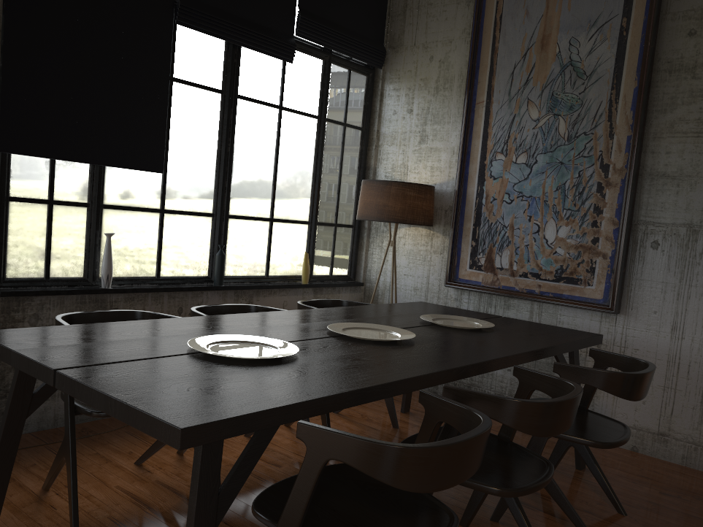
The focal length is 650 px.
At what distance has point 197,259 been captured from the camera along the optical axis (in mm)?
5479

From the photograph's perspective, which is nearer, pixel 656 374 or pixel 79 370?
pixel 79 370

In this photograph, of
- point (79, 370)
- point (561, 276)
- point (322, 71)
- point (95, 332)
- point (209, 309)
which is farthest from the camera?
point (322, 71)

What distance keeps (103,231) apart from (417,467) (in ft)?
11.7

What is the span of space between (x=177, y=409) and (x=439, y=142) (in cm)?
493

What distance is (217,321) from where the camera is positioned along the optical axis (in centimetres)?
380

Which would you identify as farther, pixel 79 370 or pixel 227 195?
pixel 227 195

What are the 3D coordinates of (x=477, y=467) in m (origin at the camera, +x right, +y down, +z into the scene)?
(0.45, 0.72, 2.28)

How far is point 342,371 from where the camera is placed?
286 cm

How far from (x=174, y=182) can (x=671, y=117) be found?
398 cm

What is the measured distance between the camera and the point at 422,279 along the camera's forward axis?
6614mm

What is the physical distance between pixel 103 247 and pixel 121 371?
8.38 ft

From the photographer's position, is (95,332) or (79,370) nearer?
(79,370)

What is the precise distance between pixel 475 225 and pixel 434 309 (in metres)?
1.22

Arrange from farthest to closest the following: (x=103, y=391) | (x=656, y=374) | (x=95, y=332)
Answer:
(x=656, y=374), (x=95, y=332), (x=103, y=391)

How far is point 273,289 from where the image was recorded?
6056 millimetres

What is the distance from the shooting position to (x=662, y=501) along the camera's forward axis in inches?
169

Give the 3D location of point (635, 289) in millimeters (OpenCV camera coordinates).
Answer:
(2315, 212, 5293)

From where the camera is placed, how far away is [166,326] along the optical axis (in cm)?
349

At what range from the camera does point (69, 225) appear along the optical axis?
15.1 ft

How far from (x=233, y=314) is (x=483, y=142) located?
3.20 m

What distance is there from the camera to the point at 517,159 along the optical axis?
590cm

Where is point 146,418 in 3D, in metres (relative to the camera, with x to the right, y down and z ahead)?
(-0.65, 0.49, 2.04)
